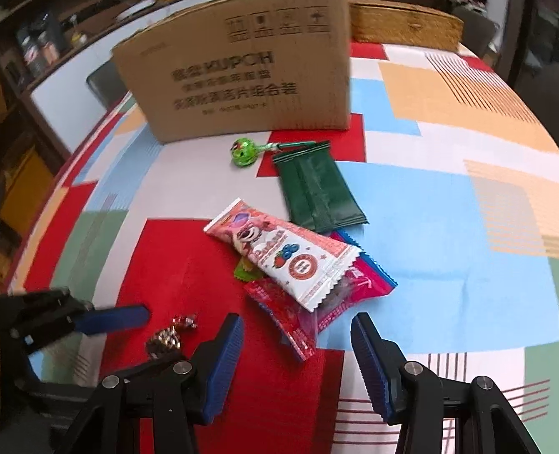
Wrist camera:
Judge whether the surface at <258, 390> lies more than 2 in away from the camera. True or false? true
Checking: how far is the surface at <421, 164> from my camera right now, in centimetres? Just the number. 20.3
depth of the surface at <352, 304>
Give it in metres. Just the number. 0.144
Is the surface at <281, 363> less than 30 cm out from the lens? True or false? true
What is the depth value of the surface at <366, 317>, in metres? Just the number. 0.103
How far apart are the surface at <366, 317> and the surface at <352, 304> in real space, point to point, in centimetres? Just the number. 4.2
